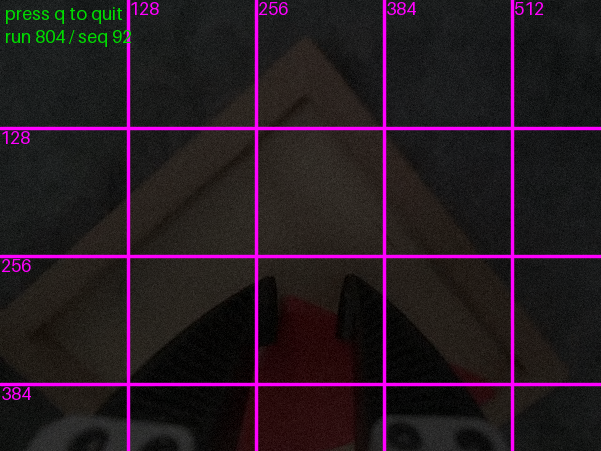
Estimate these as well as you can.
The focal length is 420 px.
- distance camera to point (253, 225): 4.7 in
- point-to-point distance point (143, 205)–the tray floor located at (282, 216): 1.4 in
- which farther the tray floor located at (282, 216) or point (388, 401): the tray floor located at (282, 216)
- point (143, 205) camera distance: 4.4 in
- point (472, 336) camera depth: 5.0 in
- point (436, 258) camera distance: 4.7 in
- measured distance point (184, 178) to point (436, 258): 2.8 in
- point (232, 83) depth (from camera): 4.4 in
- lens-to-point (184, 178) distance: 4.3 in
